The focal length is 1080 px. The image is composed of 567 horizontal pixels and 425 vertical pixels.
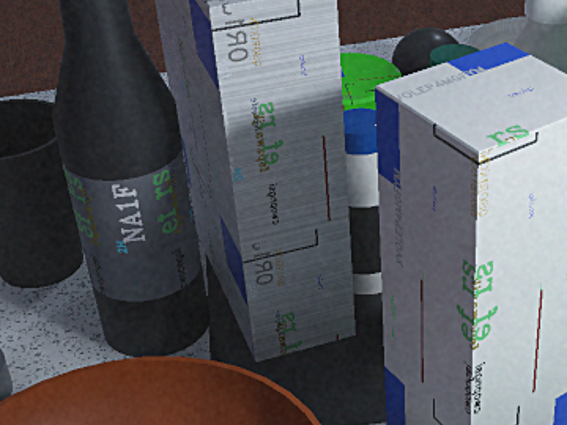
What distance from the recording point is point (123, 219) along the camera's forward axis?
55.4 centimetres

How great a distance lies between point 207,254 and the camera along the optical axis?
680 millimetres

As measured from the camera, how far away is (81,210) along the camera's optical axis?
1.845ft

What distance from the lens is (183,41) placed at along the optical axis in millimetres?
571

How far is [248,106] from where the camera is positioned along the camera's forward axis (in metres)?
0.51

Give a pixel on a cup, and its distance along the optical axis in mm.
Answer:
(16, 189), 622 mm

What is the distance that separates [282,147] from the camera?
1.729 ft

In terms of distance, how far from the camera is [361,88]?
0.64 metres

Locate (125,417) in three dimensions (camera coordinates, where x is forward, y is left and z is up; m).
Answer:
(0.533, 0.076, -0.100)

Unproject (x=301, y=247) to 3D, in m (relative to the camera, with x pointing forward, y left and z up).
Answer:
(0.562, -0.010, -0.018)

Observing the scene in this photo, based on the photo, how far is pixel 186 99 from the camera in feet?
2.00

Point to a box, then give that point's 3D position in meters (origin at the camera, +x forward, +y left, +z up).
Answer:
[489, 260], at (0.418, -0.081, -0.019)
